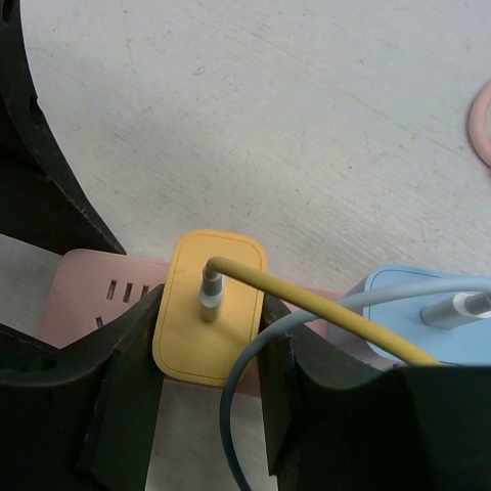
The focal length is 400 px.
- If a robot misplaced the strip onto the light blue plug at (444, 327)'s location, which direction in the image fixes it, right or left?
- Left.
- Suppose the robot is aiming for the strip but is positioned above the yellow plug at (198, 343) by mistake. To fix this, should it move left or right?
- Left.
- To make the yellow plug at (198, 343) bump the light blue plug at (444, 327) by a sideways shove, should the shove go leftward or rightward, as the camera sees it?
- Rightward.
